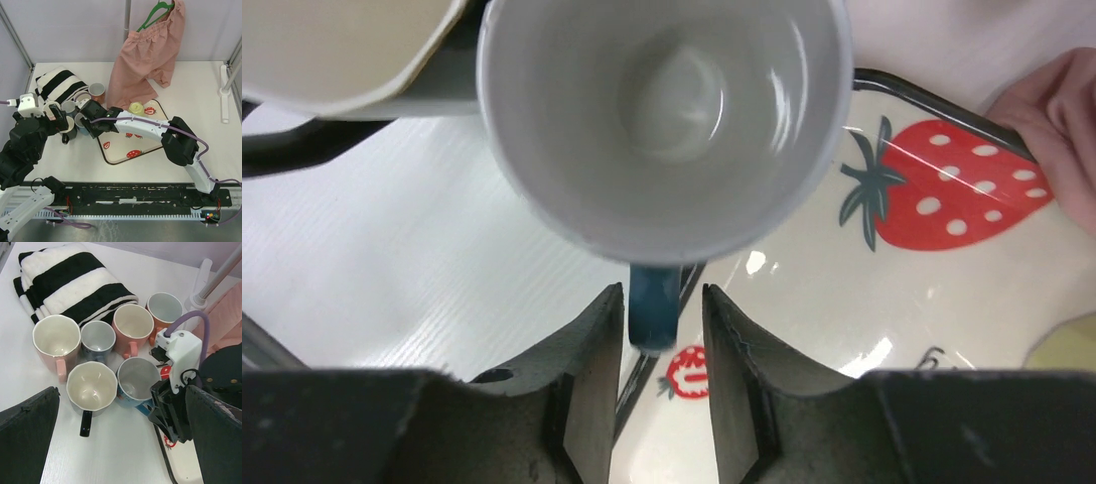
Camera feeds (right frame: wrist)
Question: Along the tool's pointing axis, how far past the tip is the blue mug seen at 665,111 (mm)? Roughly is fine.
Answer: 85

Question: gripper axis vs the blue mug seen at 665,111: inside 34 millimetres? Return a boolean.
Answer: true

Question: left or right to line up w/ the strawberry tray seen at 947,171?
Answer: right

Question: if the hand moves 100 millimetres straight ahead, does it still fall short of the strawberry tray seen at 947,171
Return a boolean.
Answer: false

